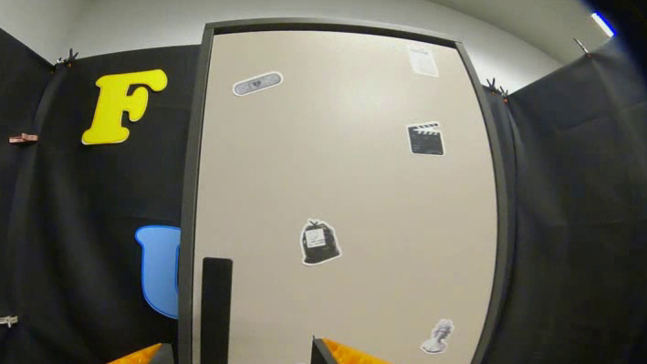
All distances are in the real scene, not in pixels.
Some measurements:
distance from the spot at pixel 151,59 to the spot at pixel 349,241 is roughly 96 centimetres
Between the spot at pixel 391,35 and the spot at pixel 69,78, the object deeper in the scene is the spot at pixel 69,78.
Seen from the camera, the spot at pixel 349,241 lies at a depth of 29 centimetres.
